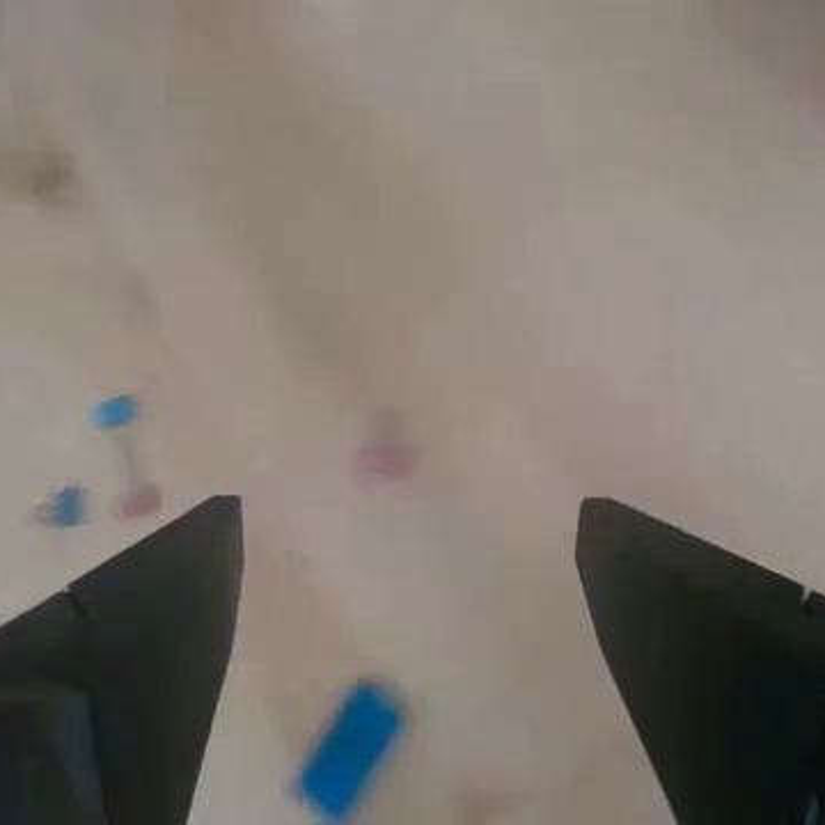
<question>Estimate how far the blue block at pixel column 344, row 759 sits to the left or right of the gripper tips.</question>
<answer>My estimate is 1.5 centimeters left.</answer>
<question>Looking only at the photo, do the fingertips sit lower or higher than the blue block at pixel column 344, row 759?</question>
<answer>The fingertips are higher in the photo.</answer>
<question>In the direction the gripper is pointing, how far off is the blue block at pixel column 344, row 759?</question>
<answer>About 10.4 centimeters, forward only.</answer>
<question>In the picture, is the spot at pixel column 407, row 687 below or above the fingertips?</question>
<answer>In the picture, the spot at pixel column 407, row 687 is below the fingertips.</answer>
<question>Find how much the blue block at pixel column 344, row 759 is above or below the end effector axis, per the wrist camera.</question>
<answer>Nudge it 14.8 centimeters down.</answer>
